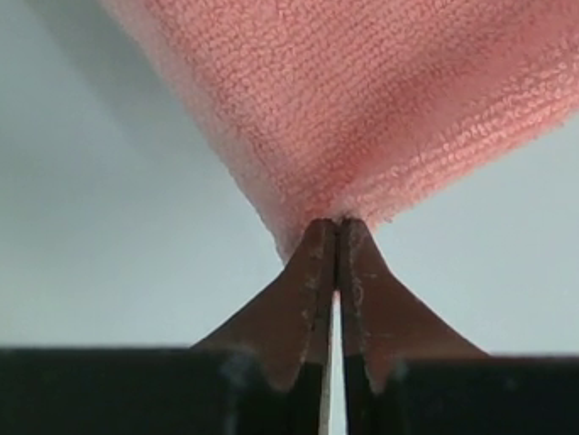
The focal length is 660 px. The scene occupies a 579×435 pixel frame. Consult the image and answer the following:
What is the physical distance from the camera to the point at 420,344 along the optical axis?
0.08m

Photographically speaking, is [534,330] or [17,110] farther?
[534,330]

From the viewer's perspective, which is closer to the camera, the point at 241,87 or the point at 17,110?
the point at 241,87

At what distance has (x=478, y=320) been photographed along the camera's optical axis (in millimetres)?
229

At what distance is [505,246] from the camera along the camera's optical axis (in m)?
0.21

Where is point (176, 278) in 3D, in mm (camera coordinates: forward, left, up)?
(215, 35, -19)

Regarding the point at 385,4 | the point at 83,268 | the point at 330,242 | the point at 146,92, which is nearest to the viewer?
the point at 330,242

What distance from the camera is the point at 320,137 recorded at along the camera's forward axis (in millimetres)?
160

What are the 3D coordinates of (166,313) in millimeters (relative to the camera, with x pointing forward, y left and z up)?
(223, 40, -31)

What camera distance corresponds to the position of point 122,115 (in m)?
0.18

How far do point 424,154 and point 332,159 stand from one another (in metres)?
0.02

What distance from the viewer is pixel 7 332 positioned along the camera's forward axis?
0.23 metres

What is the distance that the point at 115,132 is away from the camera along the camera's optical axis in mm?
185

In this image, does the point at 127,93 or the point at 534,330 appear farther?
the point at 534,330

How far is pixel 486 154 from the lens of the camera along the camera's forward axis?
0.15m

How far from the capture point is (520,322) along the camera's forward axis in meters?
0.23

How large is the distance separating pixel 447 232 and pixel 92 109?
0.11 m

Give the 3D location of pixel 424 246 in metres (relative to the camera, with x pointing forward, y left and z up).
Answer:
(0.210, -0.042, -0.009)

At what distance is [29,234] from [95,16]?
7.2 cm

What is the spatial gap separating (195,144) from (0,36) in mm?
55

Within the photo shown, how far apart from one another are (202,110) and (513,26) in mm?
75

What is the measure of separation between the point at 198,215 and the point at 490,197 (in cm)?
8.7

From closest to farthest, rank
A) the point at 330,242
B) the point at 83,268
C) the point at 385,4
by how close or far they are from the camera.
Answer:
the point at 330,242 < the point at 385,4 < the point at 83,268
